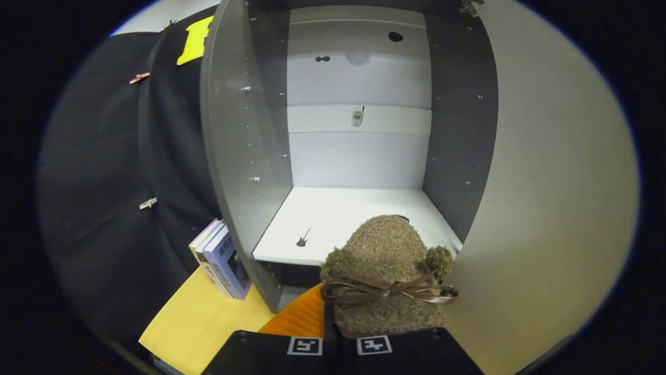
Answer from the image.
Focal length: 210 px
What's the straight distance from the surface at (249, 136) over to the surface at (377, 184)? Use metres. Estimated: 0.343 m.
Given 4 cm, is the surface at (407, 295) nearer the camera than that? no
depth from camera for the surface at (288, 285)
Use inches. Approximately 16.7 in.
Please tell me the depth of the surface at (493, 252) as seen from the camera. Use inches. Maybe 7.1 in.
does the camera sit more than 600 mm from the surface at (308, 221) no
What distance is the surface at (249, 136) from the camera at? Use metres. Close to 0.285 m.
